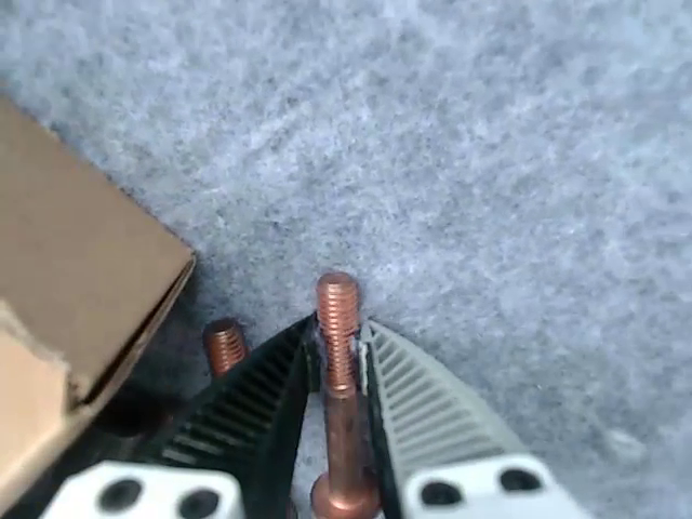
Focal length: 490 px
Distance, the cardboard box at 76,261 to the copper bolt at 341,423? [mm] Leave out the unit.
72
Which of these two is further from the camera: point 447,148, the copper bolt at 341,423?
copper bolt at 341,423
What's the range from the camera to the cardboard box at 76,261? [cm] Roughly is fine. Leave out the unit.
8
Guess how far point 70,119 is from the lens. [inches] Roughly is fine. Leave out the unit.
4
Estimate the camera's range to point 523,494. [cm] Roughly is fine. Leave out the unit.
7
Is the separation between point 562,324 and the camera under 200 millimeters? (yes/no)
Yes
